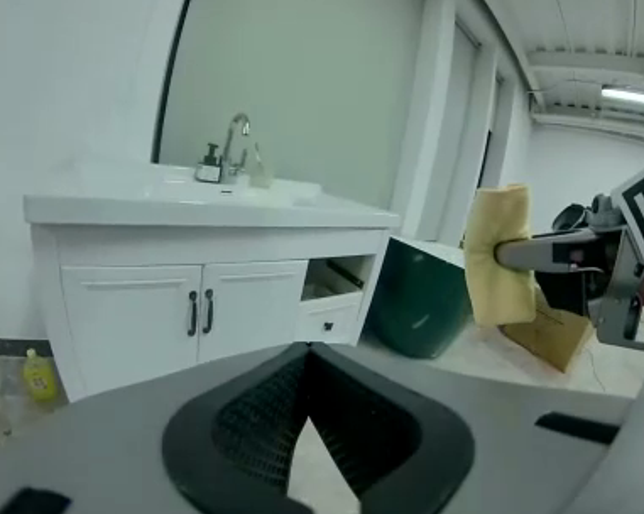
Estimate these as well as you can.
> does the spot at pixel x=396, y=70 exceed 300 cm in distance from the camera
No
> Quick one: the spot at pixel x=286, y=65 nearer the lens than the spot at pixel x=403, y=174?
Yes
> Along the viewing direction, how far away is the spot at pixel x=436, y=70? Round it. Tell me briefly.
Estimated at 147 cm.
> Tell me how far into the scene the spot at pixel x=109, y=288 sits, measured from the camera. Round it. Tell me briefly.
Depth: 42 cm.
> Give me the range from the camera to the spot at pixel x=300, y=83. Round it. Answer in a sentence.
It's roughly 108 cm from the lens.
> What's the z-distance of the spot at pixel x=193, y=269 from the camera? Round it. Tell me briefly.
52 cm or so.
